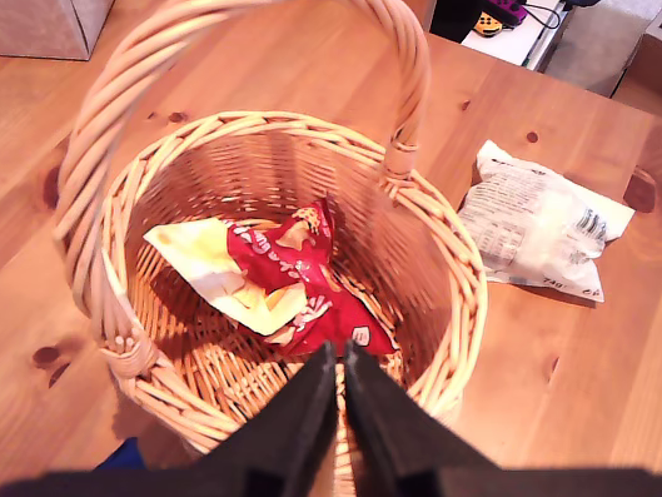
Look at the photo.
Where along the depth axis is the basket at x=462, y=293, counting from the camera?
27.1cm
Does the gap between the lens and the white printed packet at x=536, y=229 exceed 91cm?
no
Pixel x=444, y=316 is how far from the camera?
28.7cm
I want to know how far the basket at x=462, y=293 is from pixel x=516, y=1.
92.6cm
